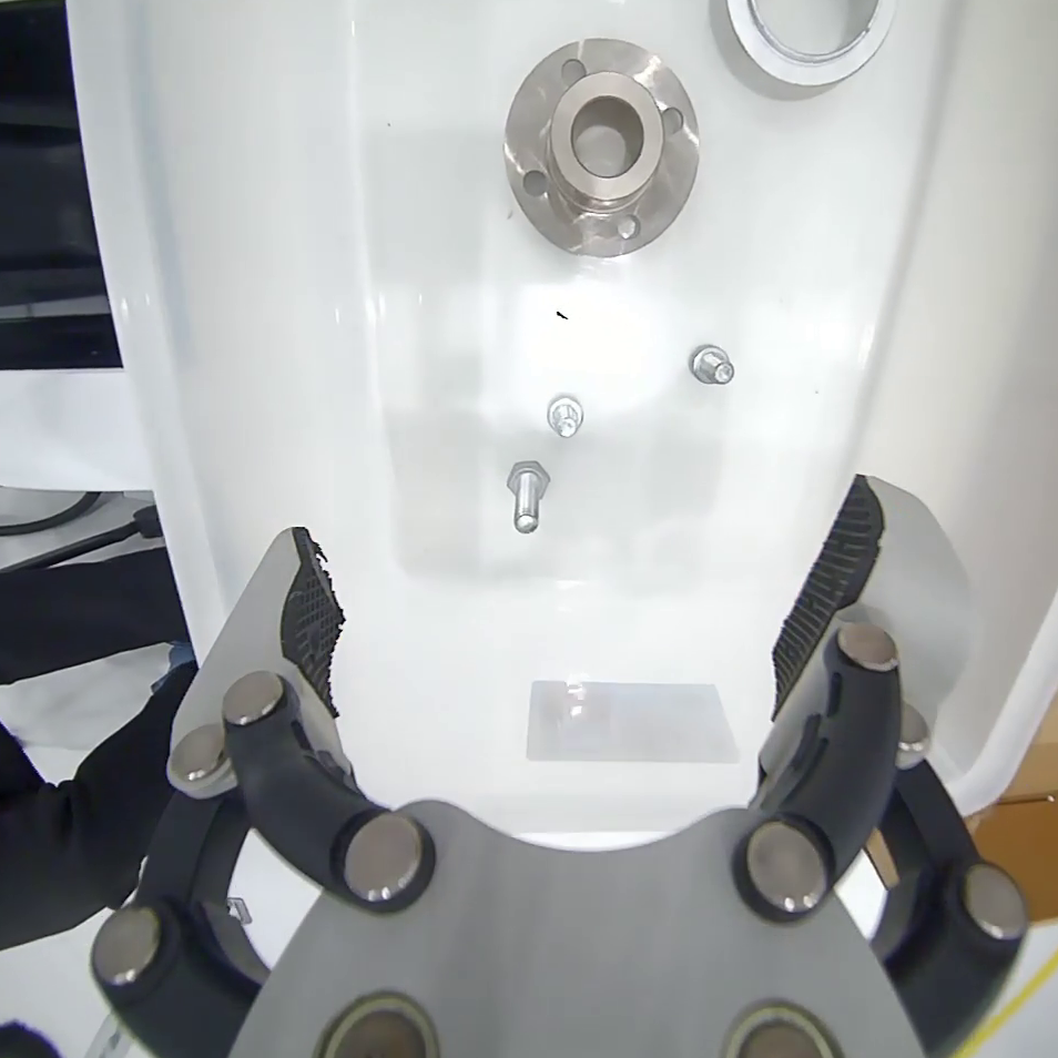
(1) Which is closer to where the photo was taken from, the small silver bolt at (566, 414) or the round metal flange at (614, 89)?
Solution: The round metal flange
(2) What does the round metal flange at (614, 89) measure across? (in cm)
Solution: Roughly 5.5 cm
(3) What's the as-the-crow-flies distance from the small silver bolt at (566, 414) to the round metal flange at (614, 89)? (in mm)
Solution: Roughly 95 mm
